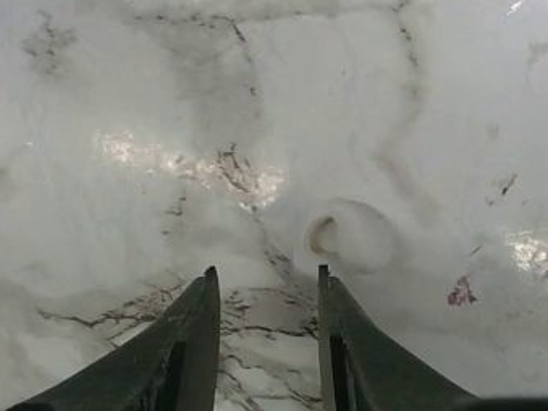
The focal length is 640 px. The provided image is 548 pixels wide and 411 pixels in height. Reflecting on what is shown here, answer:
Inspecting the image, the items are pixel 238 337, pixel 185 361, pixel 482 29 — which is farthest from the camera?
pixel 238 337

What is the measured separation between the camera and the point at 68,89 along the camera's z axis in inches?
6.98

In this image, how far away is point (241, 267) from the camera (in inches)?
7.06

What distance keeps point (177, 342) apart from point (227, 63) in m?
0.09

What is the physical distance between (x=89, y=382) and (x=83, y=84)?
10.8 centimetres

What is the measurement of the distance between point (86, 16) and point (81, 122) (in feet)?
0.09

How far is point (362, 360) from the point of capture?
0.308 feet

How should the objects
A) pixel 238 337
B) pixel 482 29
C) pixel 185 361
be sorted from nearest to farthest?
pixel 185 361 < pixel 482 29 < pixel 238 337

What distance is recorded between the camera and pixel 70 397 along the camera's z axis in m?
0.08

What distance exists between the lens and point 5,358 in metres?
0.21

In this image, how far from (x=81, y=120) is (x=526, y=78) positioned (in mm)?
118

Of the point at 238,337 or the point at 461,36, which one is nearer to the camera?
the point at 461,36

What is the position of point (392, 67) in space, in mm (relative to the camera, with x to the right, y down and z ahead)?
(29, -34, 156)

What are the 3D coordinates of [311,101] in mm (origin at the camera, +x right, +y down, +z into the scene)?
(10, -27, 163)

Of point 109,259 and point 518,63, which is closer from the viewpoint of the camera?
point 518,63

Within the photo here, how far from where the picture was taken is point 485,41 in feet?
0.49

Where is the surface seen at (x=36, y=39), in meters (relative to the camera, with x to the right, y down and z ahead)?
(-0.065, -0.045, 0.176)

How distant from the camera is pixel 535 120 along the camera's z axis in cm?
15.2

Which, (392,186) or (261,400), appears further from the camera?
(261,400)

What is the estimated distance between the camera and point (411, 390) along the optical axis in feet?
0.27

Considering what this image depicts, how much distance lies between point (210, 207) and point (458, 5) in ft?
0.27

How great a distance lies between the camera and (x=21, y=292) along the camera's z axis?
19.8 centimetres

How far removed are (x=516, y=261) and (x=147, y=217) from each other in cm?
10.1
